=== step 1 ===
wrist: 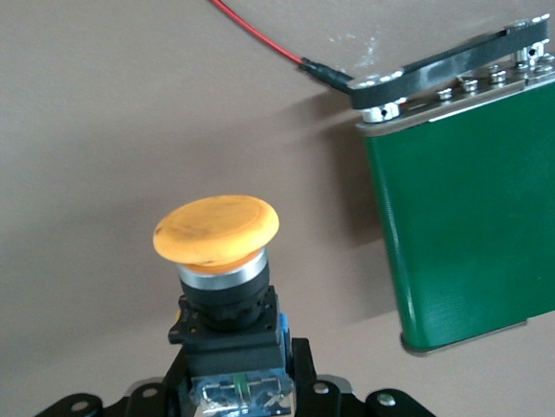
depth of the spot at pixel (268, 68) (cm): 23.2
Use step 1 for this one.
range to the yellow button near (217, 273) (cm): 10.7
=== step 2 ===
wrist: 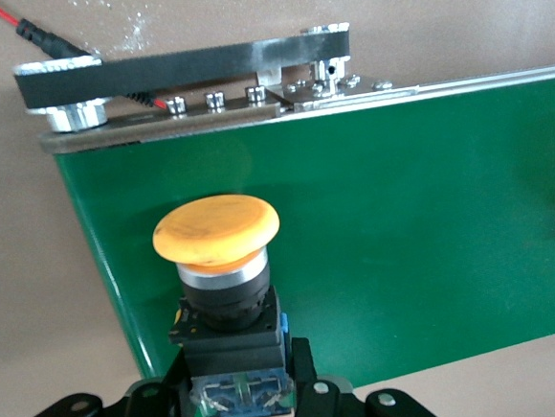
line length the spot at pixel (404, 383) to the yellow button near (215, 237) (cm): 28.7
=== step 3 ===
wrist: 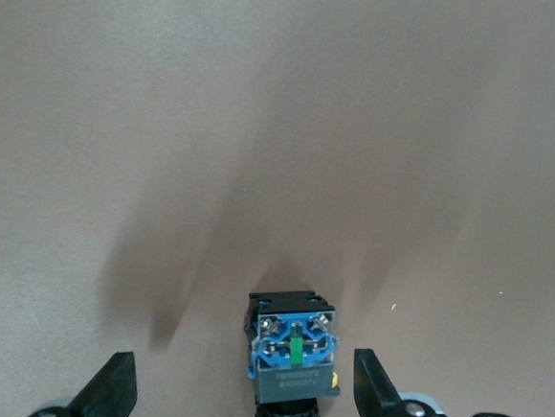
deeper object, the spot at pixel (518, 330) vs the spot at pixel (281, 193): spot at pixel (518, 330)
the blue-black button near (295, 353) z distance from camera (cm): 15.2
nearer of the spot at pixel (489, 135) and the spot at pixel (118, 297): spot at pixel (118, 297)
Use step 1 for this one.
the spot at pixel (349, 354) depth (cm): 32.8
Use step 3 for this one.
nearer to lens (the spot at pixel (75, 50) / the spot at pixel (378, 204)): spot at pixel (75, 50)
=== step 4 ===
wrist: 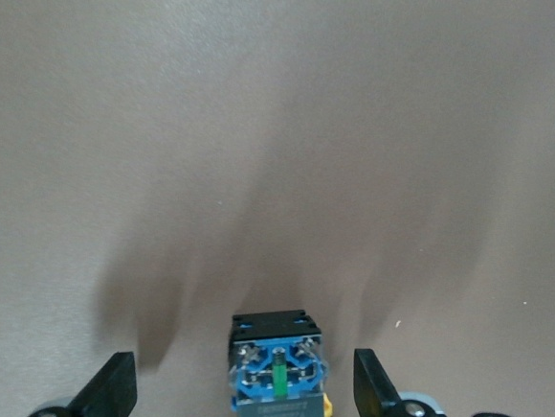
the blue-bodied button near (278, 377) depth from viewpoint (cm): 13.4
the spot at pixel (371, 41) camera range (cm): 15.9
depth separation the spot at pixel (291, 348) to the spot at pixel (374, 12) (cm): 2.3
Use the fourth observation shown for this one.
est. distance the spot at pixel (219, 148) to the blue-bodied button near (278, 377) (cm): 9.1
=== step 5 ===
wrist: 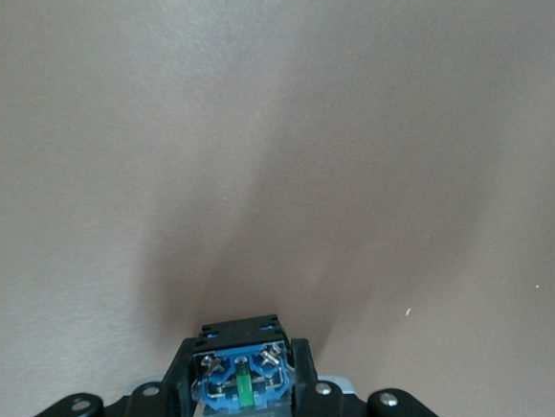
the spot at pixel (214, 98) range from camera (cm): 15.2
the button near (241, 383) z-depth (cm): 12.5
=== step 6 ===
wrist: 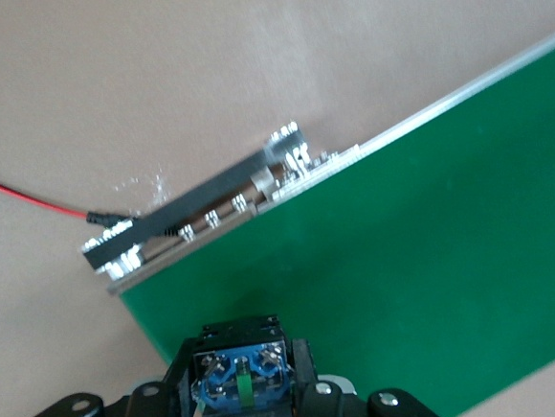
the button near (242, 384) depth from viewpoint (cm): 12.5
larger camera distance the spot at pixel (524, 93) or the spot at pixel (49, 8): spot at pixel (49, 8)
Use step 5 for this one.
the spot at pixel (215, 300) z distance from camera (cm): 15.5
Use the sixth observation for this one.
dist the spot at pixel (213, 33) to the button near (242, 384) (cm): 19.2
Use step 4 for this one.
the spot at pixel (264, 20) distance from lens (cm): 15.1
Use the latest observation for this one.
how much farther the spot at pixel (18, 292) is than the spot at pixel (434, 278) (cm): 4.8
